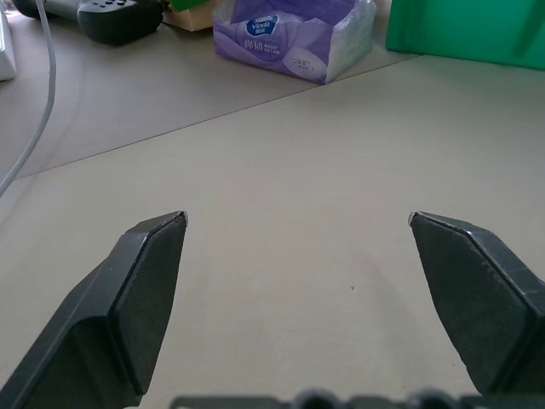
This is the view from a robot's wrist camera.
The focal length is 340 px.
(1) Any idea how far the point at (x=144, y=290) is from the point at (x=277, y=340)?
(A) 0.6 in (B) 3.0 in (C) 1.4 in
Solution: B
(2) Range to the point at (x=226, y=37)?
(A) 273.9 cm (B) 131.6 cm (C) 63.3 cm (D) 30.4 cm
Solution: D
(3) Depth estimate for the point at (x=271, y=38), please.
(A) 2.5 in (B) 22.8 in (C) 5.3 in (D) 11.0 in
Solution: D
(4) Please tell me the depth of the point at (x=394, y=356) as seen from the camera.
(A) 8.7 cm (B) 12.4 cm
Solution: B
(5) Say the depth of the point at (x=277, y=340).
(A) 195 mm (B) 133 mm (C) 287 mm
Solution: B
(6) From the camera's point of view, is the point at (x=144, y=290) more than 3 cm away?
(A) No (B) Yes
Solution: B
